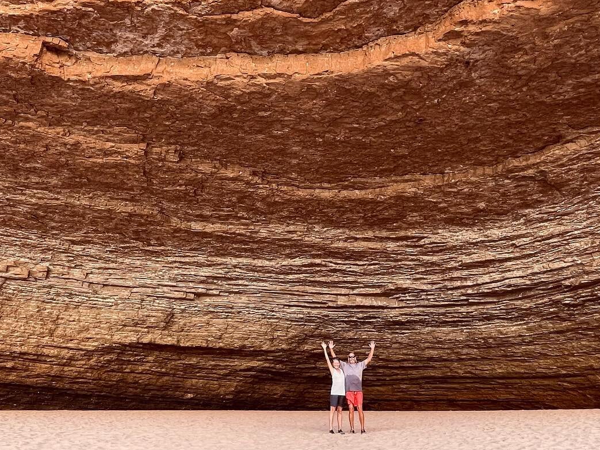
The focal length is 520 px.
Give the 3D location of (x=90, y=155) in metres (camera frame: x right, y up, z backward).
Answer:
(-3.63, 1.21, -8.73)

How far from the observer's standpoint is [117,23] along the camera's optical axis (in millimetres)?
7294

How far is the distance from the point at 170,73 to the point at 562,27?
547 centimetres

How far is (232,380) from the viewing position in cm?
1289

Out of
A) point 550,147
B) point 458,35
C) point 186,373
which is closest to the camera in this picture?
point 458,35

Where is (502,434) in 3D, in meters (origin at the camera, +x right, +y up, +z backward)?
(2.97, -3.07, -7.92)

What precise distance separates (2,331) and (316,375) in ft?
23.9

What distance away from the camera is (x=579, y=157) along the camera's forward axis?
27.8ft

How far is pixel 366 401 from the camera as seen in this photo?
1361 centimetres

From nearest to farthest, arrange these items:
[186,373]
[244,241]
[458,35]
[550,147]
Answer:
[458,35], [550,147], [244,241], [186,373]

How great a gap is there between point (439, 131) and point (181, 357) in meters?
7.79

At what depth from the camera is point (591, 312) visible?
10588 millimetres

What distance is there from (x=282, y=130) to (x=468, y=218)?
4047 mm

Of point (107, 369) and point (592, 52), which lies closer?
point (592, 52)

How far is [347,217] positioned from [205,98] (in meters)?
3.83

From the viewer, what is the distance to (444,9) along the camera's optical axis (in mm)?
7062

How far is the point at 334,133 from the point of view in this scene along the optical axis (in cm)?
859

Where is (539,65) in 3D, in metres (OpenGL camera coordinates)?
(3.33, 2.22, -7.25)

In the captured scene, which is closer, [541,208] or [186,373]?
[541,208]

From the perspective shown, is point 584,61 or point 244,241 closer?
point 584,61

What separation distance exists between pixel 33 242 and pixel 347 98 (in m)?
6.87

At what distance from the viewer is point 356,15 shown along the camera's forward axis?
23.7ft

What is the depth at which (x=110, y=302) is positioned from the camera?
11256mm
